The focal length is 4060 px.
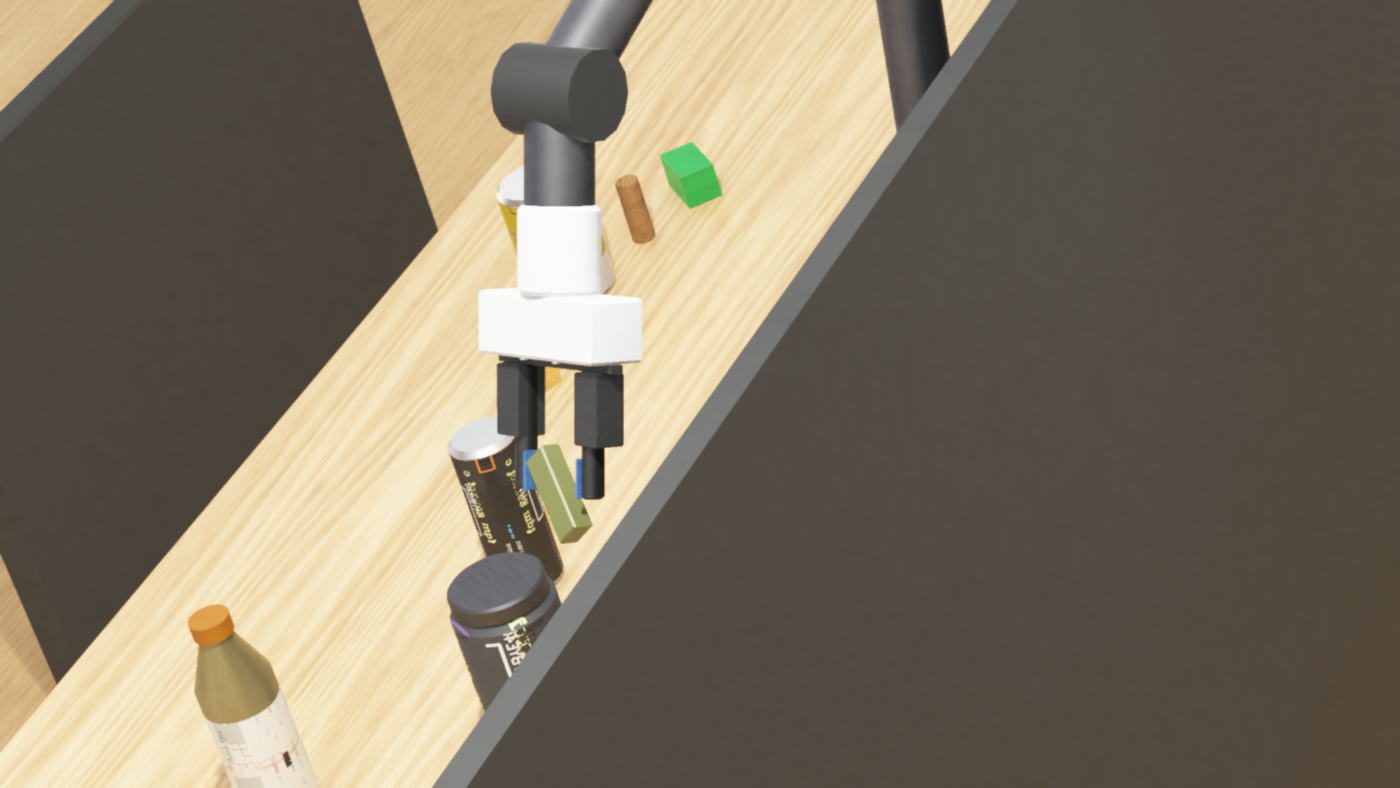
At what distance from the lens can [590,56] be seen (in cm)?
247.7

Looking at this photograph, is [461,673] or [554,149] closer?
[554,149]

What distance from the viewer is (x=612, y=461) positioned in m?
3.18

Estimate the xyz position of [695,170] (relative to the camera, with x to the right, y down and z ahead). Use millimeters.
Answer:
(-4, -192, 3483)

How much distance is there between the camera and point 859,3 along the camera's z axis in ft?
12.29

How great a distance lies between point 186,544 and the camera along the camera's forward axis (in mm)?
3245

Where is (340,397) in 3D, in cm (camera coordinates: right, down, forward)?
(-29.9, 0.3, 338.1)

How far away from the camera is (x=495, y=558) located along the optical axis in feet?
9.30

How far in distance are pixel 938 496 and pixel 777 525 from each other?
8.60 inches

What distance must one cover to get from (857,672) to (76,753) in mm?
807

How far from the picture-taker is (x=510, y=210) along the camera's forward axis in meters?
3.36

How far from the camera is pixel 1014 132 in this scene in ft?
8.69

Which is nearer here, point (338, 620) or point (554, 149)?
point (554, 149)

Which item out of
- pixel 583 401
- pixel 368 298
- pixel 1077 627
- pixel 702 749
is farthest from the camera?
pixel 368 298

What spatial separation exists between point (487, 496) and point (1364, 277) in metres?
0.75

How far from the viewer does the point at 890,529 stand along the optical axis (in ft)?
8.19

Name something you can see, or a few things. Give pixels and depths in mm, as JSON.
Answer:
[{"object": "can", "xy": [499, 498], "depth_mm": 2994}]

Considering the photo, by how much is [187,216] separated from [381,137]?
1.314 ft
